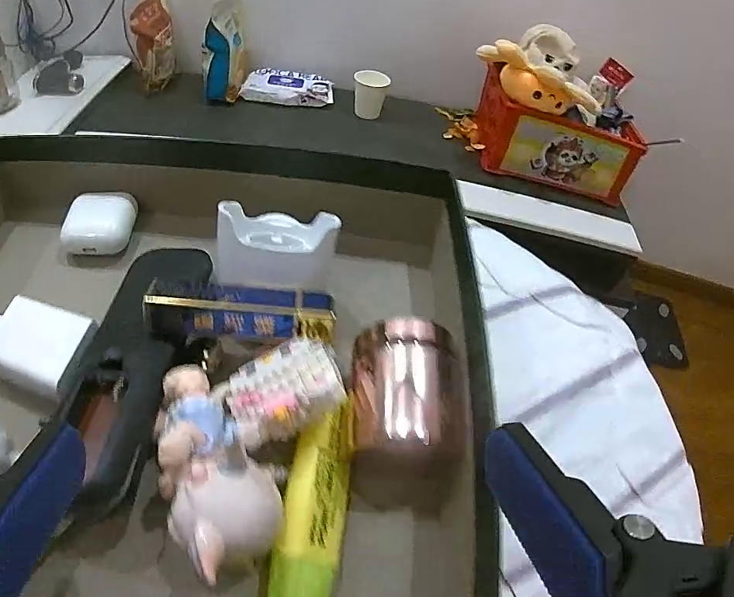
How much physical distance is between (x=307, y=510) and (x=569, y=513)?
112mm

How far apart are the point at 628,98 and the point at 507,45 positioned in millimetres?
478

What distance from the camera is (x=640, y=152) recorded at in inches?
32.45

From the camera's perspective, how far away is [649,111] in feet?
3.276

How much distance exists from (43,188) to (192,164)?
0.354 ft

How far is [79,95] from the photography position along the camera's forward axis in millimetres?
831

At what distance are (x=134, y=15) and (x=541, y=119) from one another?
84.1 cm

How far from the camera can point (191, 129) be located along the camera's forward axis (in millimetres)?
852

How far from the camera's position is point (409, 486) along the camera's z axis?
0.197 metres

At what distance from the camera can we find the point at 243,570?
0.163 meters

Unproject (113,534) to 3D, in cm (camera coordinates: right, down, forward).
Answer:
(-9.9, 9.8, 15.9)

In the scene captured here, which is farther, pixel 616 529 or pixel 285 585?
pixel 285 585

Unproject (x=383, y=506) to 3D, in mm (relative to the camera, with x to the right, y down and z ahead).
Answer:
(10, 88, 191)

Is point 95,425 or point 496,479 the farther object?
point 95,425

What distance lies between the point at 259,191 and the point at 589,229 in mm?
794

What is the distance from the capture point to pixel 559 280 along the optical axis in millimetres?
299

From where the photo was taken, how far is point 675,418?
111.7cm

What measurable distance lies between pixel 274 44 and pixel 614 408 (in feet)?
3.354

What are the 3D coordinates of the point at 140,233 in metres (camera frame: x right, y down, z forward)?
(-0.132, -0.039, 0.257)

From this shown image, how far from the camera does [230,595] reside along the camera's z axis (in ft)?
0.510

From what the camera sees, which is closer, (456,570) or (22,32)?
(456,570)

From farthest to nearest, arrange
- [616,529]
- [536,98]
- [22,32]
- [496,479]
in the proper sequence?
[22,32], [536,98], [496,479], [616,529]

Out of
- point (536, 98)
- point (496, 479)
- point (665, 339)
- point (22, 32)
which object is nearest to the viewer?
point (496, 479)
